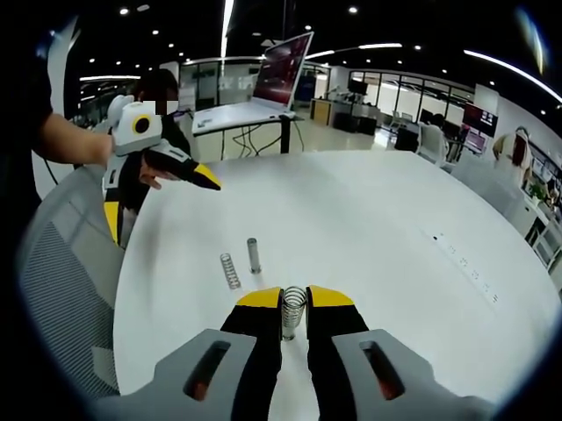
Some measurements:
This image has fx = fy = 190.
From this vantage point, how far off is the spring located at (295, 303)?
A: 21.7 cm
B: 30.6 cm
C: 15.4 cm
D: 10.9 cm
D
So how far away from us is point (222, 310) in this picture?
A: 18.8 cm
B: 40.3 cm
A
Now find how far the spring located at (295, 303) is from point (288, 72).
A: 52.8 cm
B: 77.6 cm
A
